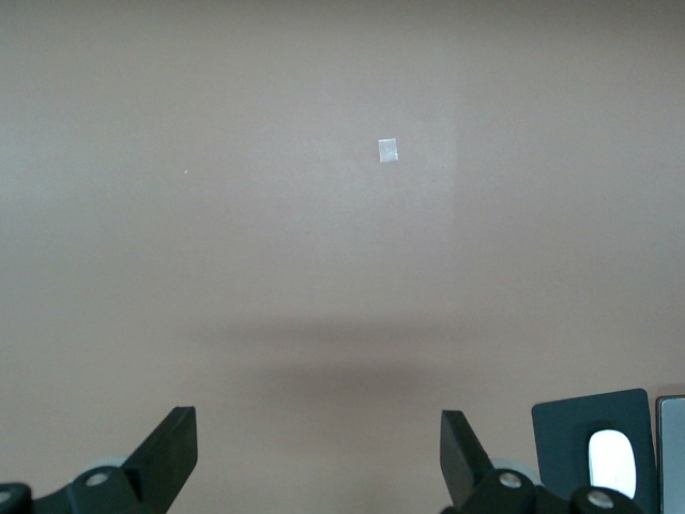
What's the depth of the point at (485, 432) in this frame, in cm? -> 58.7 centimetres
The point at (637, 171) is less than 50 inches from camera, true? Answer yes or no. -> yes
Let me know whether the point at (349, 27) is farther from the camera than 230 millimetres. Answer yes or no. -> yes
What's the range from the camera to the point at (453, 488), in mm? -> 131 millimetres
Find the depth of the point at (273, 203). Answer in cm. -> 56.7 centimetres
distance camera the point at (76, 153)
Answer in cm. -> 56.8 centimetres
